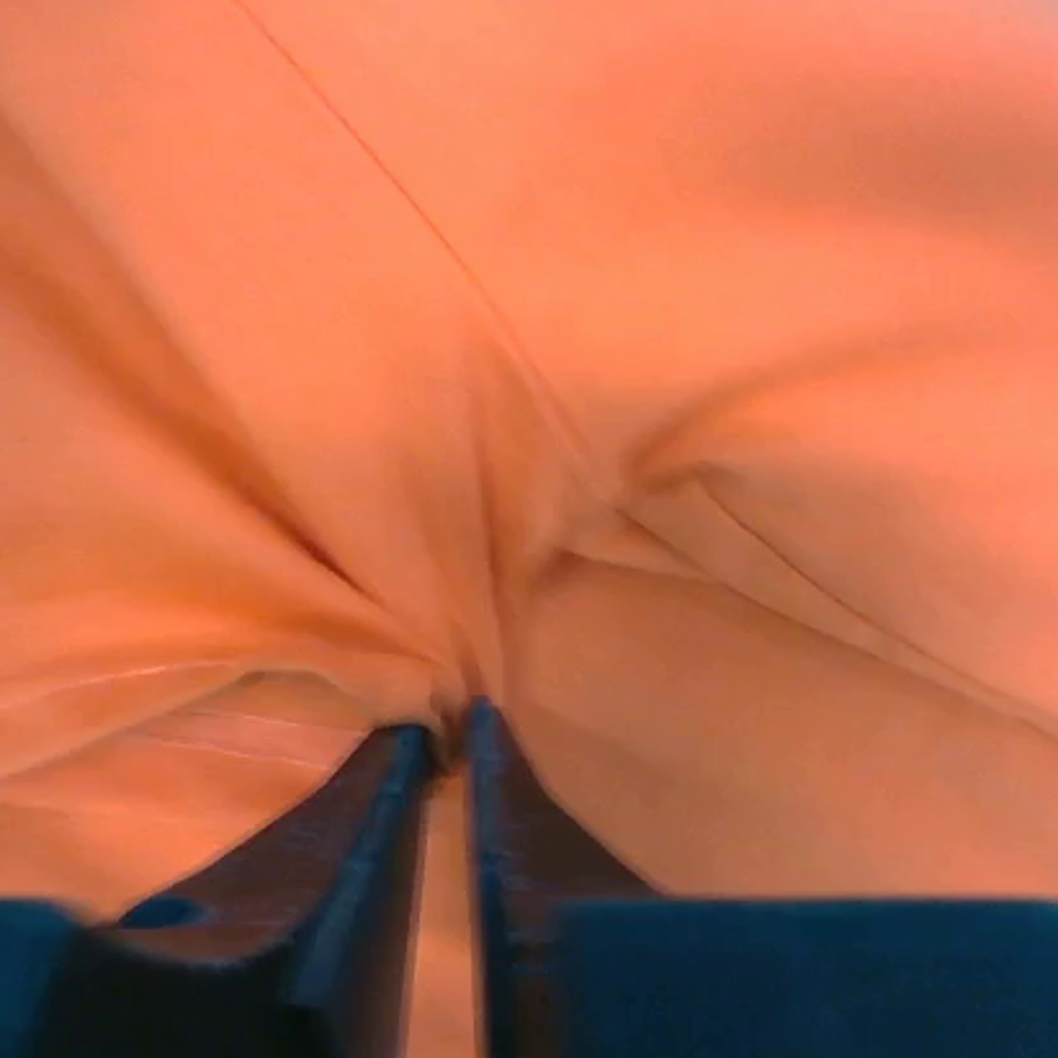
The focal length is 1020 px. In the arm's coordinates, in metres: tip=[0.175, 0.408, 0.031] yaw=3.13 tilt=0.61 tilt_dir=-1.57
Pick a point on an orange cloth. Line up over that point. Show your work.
Orange cloth: at (166, 392)
Where the gripper would land: (449, 701)
Gap right in the image ≈ -0.043 m
Gap up in the image ≈ 0.048 m
Image right, in the arm's axes = (cos(yaw), sin(yaw)) = (cos(3.13), sin(3.13)) = (-1.000, 0.012)
Image up, in the arm's axes = (-sin(yaw), cos(yaw)) = (-0.012, -1.000)
Move = gap right × image right + gap up × image up = -0.043 × (-1.000, 0.012) + 0.048 × (-0.012, -1.000) = (0.042, -0.049) m
New position = tip + move = (0.175, 0.408) + (0.042, -0.049) = (0.217, 0.359) m
Distance to move = √(0.042² + (-0.049)²) = 0.065 m
Lined up before moving (within 0.02 m)? 0.065 ≥ 0.02, so no
